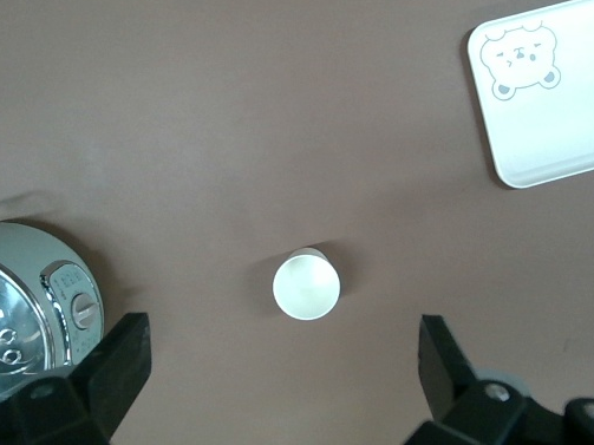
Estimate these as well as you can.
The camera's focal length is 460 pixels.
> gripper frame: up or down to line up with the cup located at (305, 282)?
down
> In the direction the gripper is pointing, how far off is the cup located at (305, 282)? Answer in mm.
approximately 357 mm
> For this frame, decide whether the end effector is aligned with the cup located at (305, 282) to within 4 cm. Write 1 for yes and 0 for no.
0
